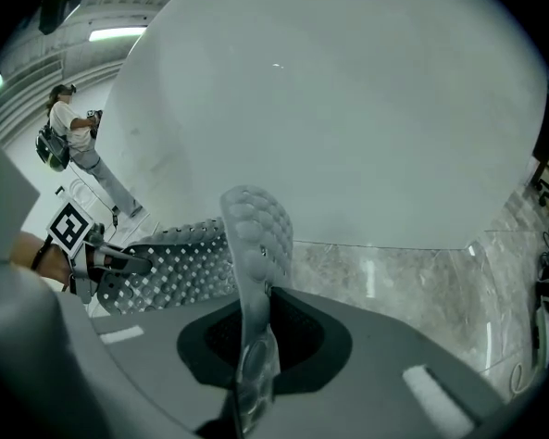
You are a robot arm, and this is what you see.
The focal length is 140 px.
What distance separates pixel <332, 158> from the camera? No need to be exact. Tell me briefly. The depth of pixel <332, 158> is 20cm.
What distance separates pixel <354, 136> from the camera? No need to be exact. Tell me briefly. The depth of pixel <354, 136> is 17cm.
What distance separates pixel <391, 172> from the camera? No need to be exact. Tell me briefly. The depth of pixel <391, 172> is 18cm.
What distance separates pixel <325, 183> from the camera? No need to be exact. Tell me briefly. The depth of pixel <325, 183> is 24cm.
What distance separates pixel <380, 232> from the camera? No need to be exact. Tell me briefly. The depth of pixel <380, 232> is 28cm.
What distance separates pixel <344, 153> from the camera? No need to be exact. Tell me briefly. The depth of pixel <344, 153> is 19cm.
